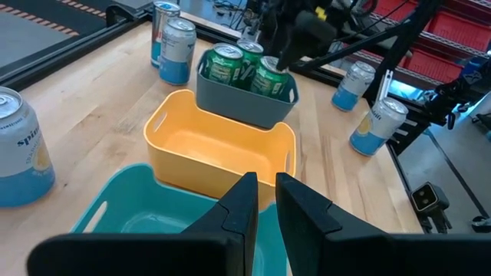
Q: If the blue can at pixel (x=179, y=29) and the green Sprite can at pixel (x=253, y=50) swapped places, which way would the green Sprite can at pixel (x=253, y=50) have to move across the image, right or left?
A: left
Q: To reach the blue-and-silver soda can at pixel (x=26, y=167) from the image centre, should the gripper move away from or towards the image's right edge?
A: away from
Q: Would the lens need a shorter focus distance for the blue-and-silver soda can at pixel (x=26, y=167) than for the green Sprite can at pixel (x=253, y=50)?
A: yes
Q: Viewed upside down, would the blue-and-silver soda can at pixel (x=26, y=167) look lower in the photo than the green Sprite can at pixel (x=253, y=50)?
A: no
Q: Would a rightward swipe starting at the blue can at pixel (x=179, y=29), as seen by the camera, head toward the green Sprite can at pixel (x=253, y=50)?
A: yes
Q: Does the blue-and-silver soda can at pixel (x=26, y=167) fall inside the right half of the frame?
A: no
